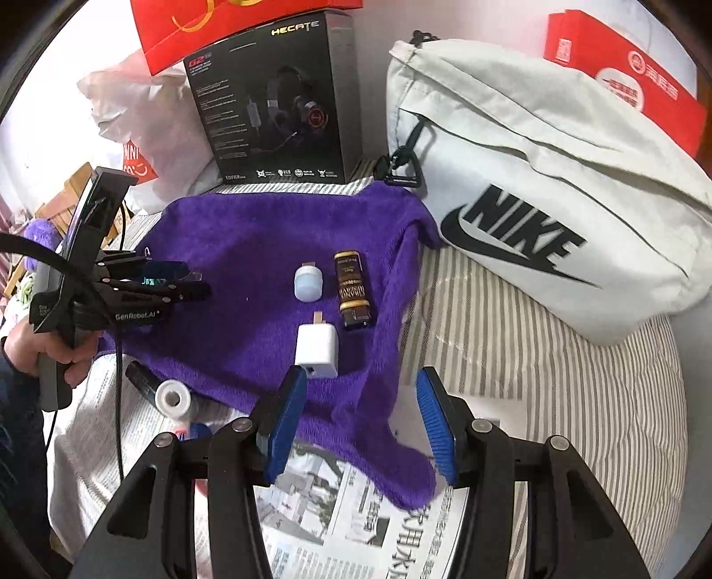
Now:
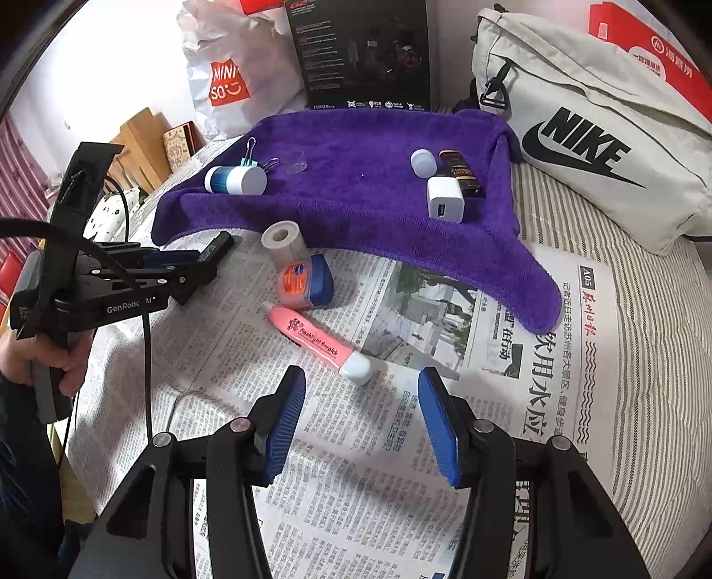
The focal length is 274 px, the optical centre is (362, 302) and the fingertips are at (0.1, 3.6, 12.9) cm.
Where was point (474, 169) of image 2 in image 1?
[372, 278]
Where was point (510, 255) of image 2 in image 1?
[366, 448]
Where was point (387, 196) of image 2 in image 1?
[267, 334]
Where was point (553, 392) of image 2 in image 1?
[418, 558]
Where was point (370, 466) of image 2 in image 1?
out of view
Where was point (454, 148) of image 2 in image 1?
[354, 246]
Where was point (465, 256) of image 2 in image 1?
[324, 440]
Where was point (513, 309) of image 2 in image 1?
[379, 486]
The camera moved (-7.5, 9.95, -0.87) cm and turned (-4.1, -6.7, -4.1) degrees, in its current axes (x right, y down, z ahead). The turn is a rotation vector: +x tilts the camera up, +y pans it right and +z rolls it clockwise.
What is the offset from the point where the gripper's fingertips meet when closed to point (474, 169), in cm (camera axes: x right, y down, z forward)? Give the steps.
Match in image 1: (372, 278)
Lens distortion: too large to triangulate
Depth ~ 23.8 cm
Right of the camera ~ 11.4 cm
Down from the camera ~ -13.5 cm
From the fingertips = (right, down, depth) - fingertips = (11.4, -13.5, 23.8) - (0.1, 3.6, 12.9) = (11.3, -17.1, 10.9) cm
Between the fingers? no
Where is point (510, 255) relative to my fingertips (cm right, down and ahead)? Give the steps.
Match in image 1: (366, 448)
Lens distortion: too large to triangulate
Depth ~ 14.2 cm
Right of the camera ~ 8.7 cm
Down from the camera ~ -2.8 cm
From the fingertips = (right, down, depth) - fingertips = (8.7, -2.8, 14.2) - (0.1, 3.6, 12.9) = (8.6, -6.4, 1.3) cm
Between the fingers? no
